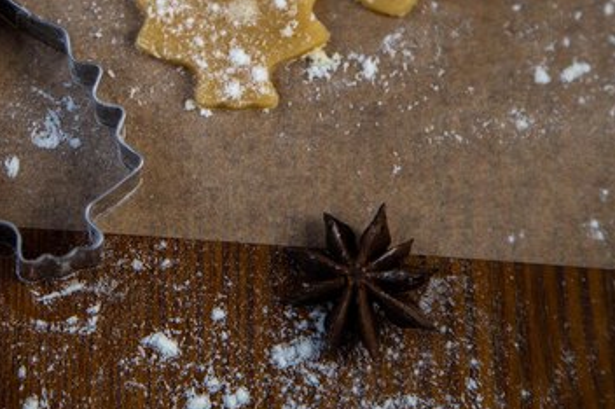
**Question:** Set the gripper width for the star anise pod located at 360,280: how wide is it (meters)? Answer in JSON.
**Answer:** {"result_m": 0.033}

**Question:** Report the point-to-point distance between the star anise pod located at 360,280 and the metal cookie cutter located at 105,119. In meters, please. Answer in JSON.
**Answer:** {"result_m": 0.066}

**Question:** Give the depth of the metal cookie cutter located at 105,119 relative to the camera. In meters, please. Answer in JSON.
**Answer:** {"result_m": 0.365}

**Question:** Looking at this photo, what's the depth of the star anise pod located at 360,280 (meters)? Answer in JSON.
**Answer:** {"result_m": 0.349}

